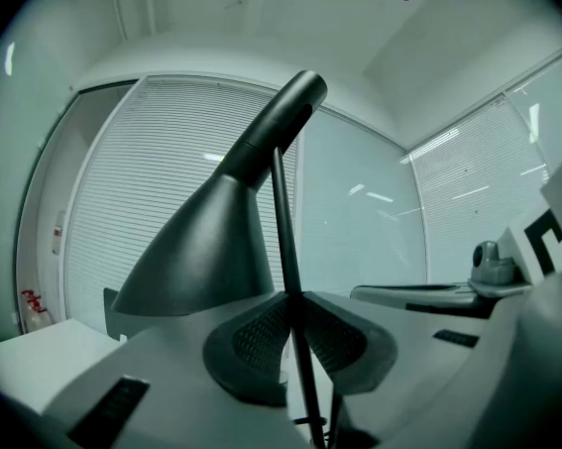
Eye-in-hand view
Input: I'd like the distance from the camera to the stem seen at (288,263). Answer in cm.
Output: about 10.8 cm
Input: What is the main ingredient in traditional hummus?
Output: Chickpeas
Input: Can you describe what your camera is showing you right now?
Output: I see a dark desk lamp with a cone-shaped head and a thin slanted stem, in a room with pale walls and glass panels with blinds. Parts of a gripper are in the foreground, and there are light-coloured surfaces and some equipment around it. The picture has a greenish tint and a wide, curved view.
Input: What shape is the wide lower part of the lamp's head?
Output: It is shaped like a cone that flares out towards its open end.
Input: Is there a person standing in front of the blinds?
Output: No, nobody is standing there.
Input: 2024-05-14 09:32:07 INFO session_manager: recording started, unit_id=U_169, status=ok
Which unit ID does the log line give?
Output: The log line gives the unit ID U_169.
